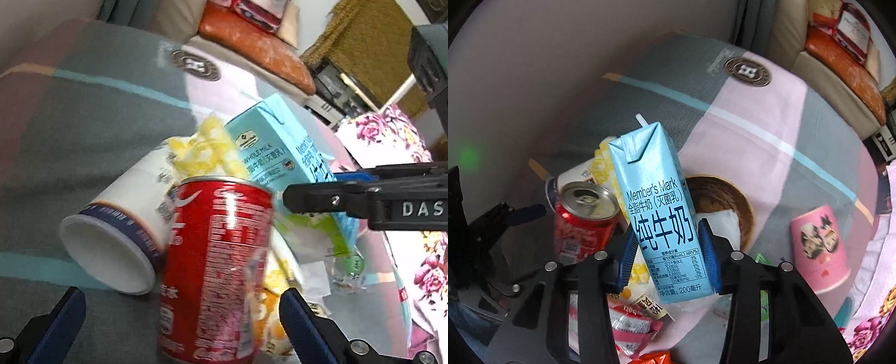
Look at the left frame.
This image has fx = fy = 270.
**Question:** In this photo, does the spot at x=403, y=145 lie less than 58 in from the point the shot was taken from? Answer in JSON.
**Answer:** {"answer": true}

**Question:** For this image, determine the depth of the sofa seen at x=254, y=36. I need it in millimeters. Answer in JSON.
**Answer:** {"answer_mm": 1112}

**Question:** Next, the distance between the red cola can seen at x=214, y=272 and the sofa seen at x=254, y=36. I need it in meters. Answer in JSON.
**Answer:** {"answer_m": 1.23}

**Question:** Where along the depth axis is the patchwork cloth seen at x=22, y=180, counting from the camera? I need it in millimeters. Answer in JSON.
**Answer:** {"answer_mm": 148}

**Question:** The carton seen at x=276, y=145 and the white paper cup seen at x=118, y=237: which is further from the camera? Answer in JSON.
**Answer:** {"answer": "carton"}

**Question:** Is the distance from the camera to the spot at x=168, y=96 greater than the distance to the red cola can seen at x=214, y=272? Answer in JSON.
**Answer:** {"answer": true}

